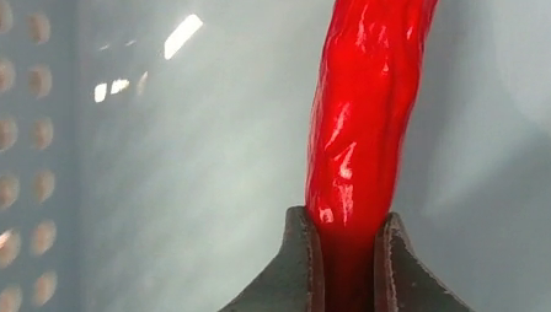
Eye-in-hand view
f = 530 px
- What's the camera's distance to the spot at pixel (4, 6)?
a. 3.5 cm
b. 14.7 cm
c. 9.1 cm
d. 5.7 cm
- b. 14.7 cm
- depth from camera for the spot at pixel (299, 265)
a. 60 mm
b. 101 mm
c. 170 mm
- b. 101 mm
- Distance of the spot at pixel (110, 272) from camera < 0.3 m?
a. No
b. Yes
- b. Yes
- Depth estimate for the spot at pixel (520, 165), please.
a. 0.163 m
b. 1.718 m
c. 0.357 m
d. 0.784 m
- a. 0.163 m
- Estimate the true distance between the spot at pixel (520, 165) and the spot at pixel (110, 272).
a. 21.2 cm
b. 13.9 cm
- b. 13.9 cm
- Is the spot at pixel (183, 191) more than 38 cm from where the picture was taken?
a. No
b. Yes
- a. No
